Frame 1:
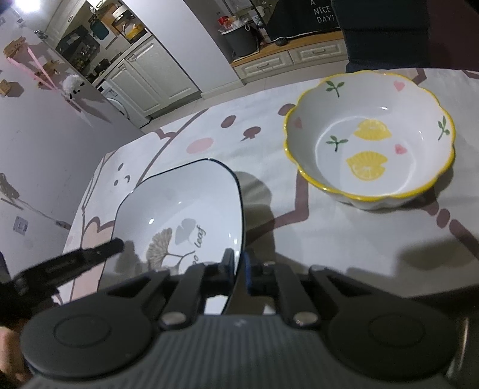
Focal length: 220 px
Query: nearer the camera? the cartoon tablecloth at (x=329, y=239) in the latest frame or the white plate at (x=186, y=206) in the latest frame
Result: cartoon tablecloth
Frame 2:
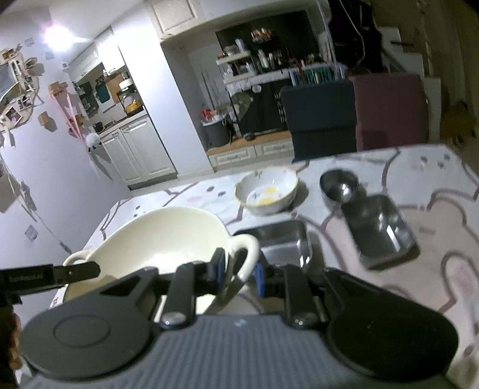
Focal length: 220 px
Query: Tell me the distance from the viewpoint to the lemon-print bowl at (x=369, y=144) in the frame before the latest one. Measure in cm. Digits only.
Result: 17
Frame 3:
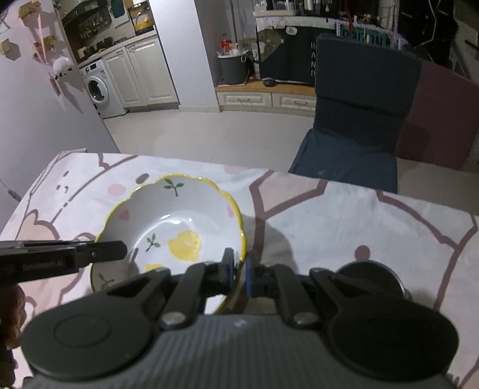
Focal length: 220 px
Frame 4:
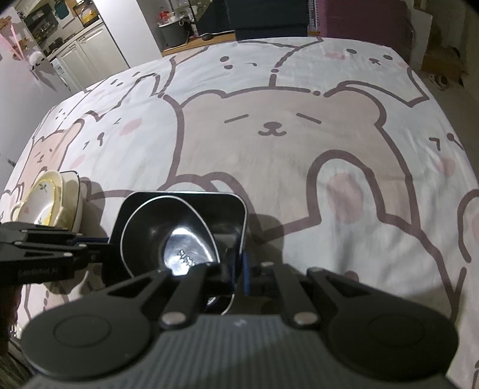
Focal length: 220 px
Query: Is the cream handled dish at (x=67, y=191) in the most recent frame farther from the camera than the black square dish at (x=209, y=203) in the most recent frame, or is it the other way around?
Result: cream handled dish
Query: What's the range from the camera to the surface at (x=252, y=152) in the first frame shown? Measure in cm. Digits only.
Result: 24
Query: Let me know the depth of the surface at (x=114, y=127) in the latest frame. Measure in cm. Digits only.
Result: 37
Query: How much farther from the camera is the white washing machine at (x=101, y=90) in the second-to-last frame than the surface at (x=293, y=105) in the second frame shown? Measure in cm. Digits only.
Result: 103
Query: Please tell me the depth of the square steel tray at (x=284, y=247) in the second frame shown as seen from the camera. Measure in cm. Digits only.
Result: 40
